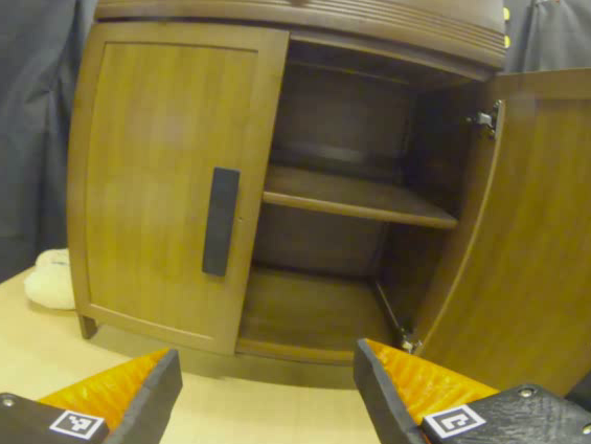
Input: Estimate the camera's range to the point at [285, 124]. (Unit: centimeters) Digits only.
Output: 75
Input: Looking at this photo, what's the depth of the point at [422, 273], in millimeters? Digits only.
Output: 609
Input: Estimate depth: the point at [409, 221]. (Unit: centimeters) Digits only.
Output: 48
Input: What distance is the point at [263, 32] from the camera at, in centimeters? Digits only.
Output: 36
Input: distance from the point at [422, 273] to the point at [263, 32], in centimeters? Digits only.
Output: 54
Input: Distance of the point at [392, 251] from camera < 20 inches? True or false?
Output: False
